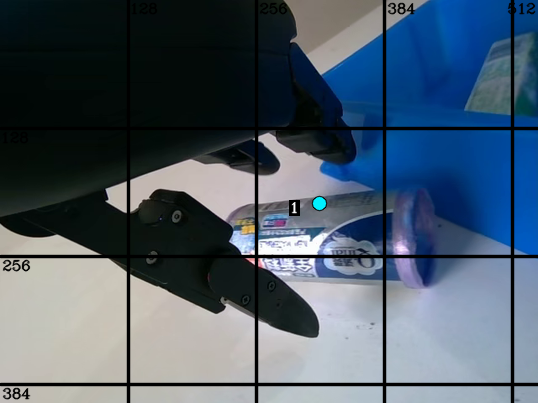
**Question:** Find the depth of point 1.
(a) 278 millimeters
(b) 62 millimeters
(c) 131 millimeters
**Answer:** c

